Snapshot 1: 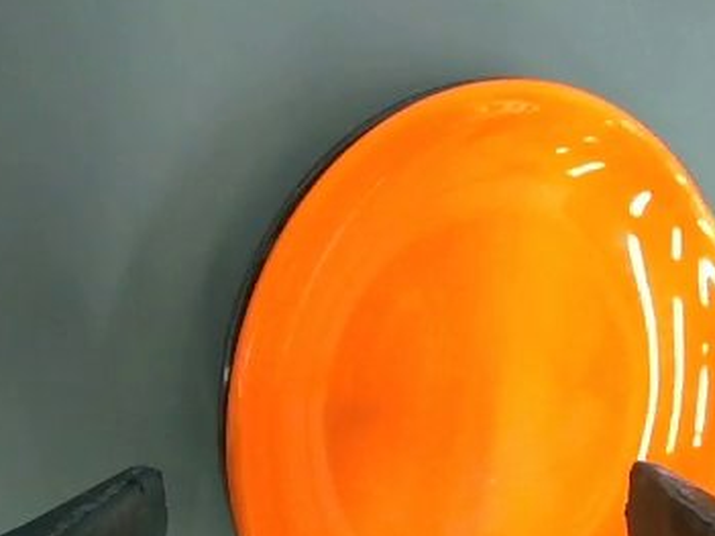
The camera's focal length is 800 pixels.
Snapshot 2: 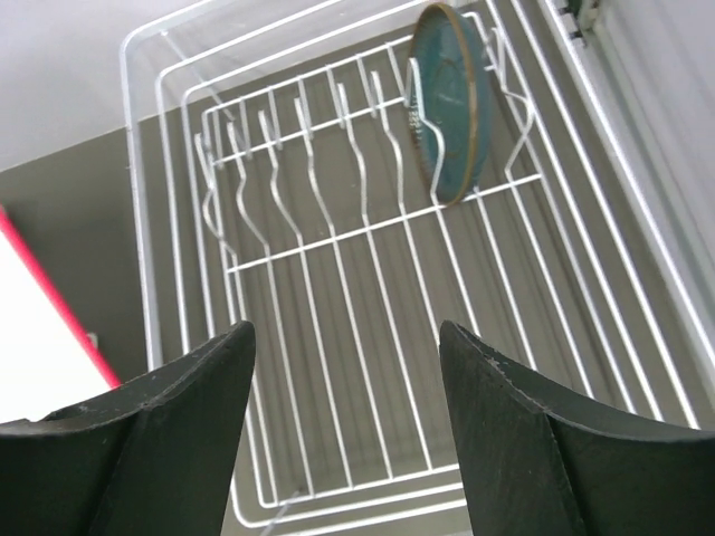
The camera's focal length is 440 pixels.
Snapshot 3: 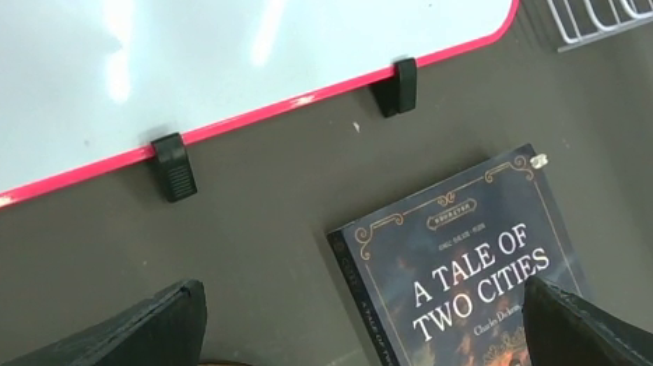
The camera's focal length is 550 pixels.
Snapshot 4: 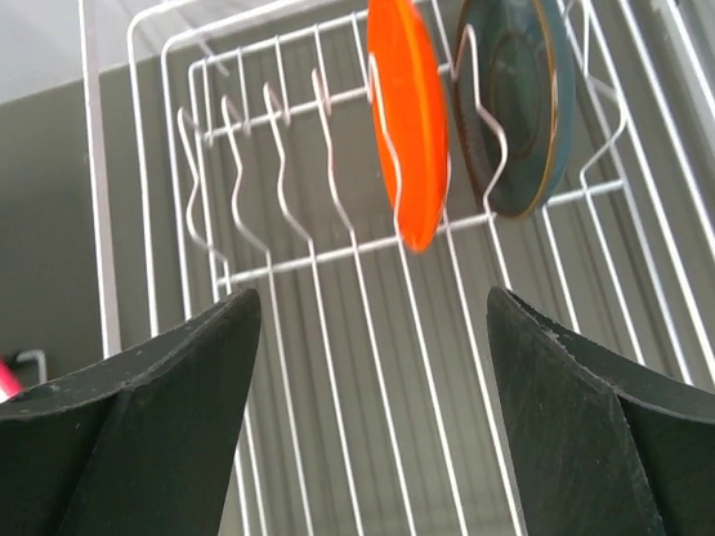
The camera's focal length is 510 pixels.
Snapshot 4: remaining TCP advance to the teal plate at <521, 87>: 15.3cm.
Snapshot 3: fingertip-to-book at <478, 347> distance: 18.6cm.
